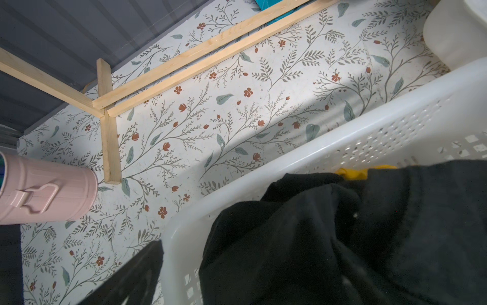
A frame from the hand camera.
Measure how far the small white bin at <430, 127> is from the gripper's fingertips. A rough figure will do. ~23 centimetres
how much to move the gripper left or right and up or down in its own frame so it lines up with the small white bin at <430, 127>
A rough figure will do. right 20 centimetres, up 3 centimetres
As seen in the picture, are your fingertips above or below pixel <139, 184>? below
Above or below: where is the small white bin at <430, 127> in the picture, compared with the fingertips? above
